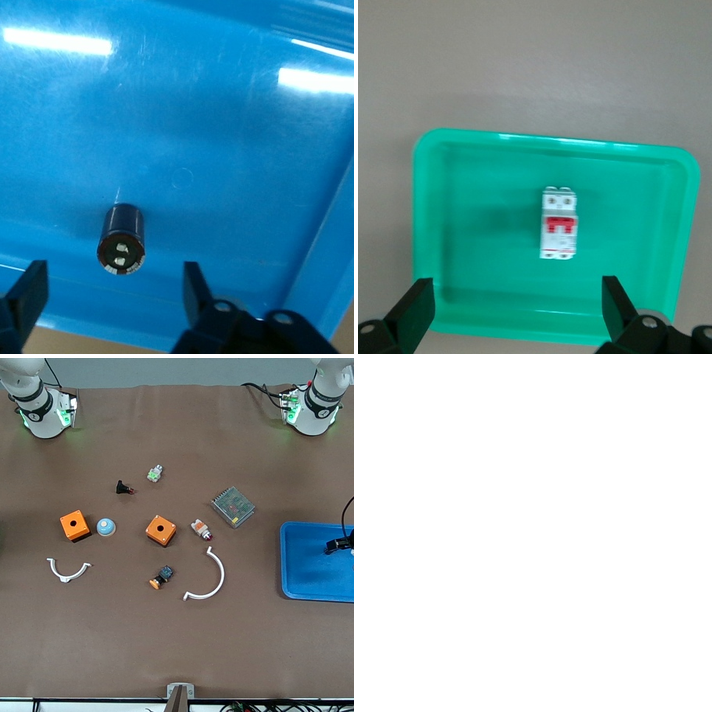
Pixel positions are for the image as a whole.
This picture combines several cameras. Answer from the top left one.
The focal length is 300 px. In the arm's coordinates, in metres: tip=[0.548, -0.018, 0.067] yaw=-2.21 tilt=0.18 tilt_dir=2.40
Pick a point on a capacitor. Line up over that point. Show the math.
Capacitor: at (121, 240)
Going straight down, the gripper lands at: (118, 255)
Offset right in the picture ≈ 0.002 m
Offset up in the picture ≈ 0.010 m
Picture right, in the arm's axes = (cos(yaw), sin(yaw)) = (cos(-2.21), sin(-2.21)) = (-0.597, -0.803)
Picture up, in the arm's axes = (-sin(yaw), cos(yaw)) = (0.803, -0.597)
Move = offset right · picture right + offset up · picture up = 0.002 · (-0.597, -0.803) + 0.010 · (0.803, -0.597) = (0.007, -0.008) m
Goal = tip + move = (0.548, -0.018) + (0.007, -0.008) = (0.555, -0.026) m
Distance to move = √(0.007² + (-0.008)²) = 0.011 m
Lined up before moving (within 0.02 m)? 0.011 < 0.02, so yes
